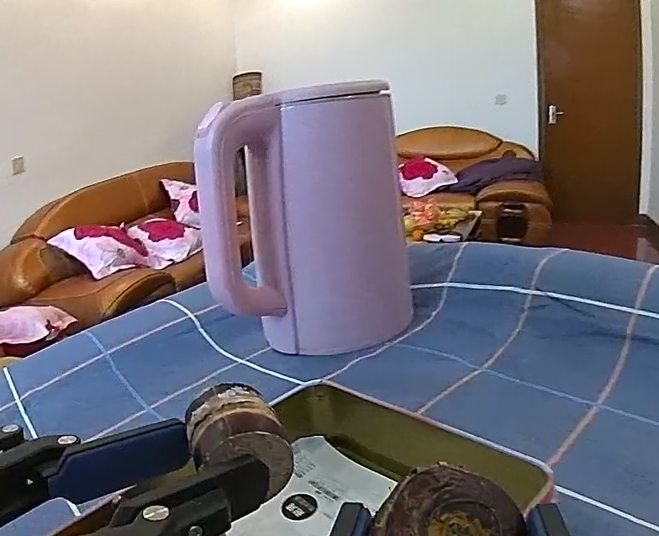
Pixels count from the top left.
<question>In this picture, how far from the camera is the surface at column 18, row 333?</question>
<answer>51.0 in.</answer>
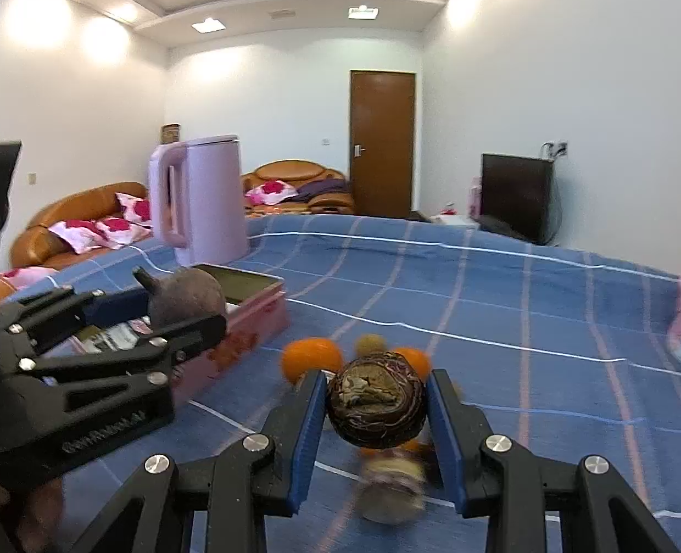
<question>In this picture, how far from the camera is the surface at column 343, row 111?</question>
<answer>157.9 in.</answer>
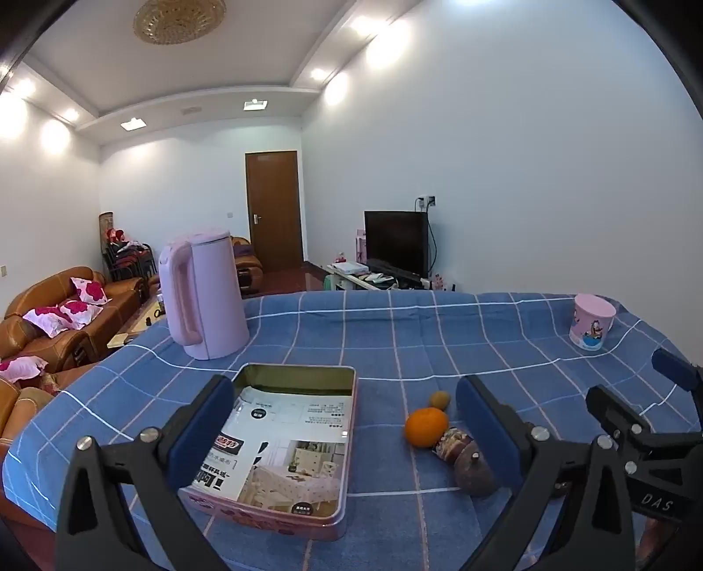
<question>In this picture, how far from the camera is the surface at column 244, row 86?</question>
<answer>99.2 in.</answer>
